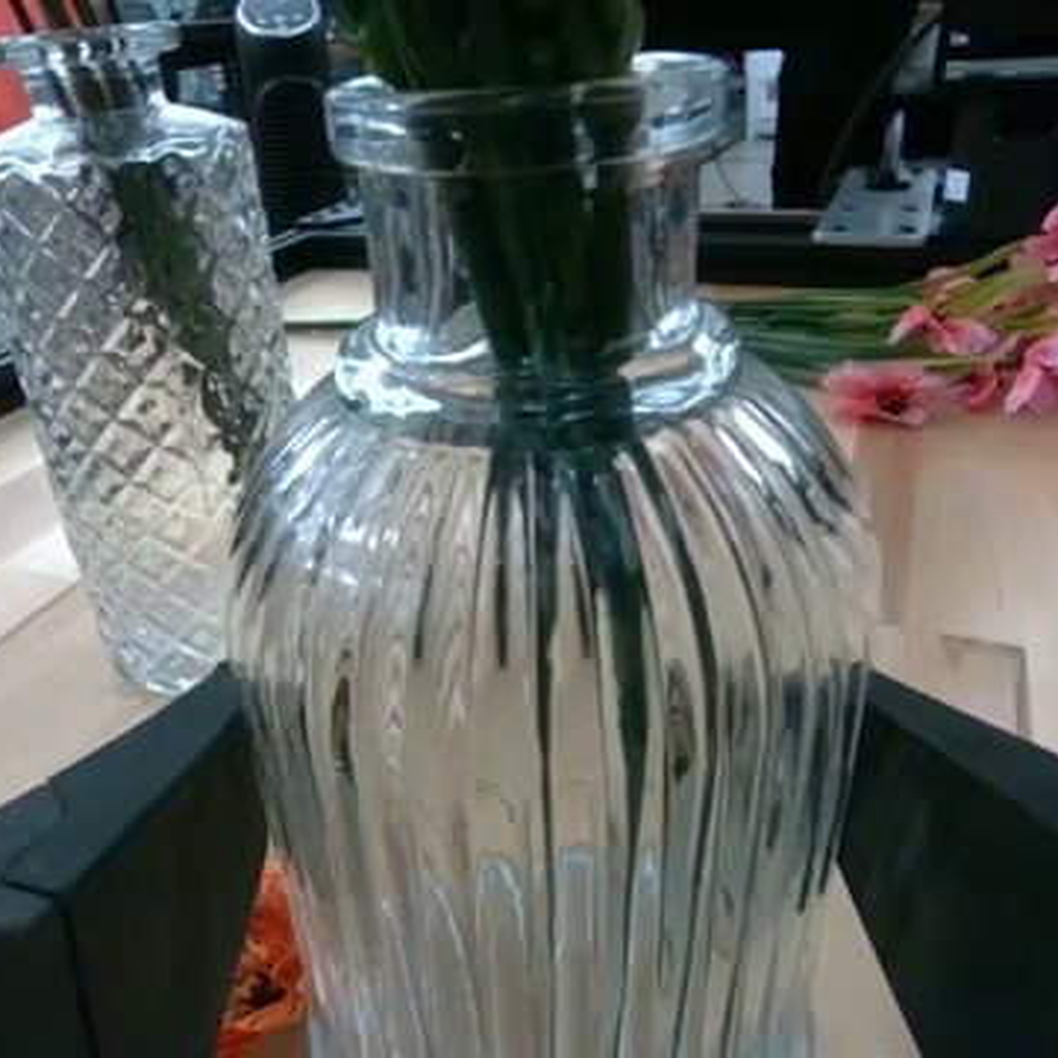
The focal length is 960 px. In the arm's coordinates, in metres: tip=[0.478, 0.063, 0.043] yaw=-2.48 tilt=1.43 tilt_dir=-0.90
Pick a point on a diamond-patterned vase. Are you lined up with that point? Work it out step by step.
Diamond-patterned vase: at (116, 207)
Spot straight below the gripper: (553, 1037)
Gap right in the image ≈ -0.069 m
Gap up in the image ≈ 0.089 m
Image right, in the arm's axes = (cos(yaw), sin(yaw)) = (cos(-2.48), sin(-2.48)) = (-0.789, -0.614)
Image up, in the arm's axes = (-sin(yaw), cos(yaw)) = (0.614, -0.789)
Move = gap right × image right + gap up × image up = -0.069 × (-0.789, -0.614) + 0.089 × (0.614, -0.789) = (0.109, -0.028) m
Goal = tip + move = (0.478, 0.063) + (0.109, -0.028) = (0.587, 0.035) m
Length of the move = √(0.109² + (-0.028)²) = 0.113 m
Lined up (within 0.02 m)? 0.113 ≥ 0.02, so no
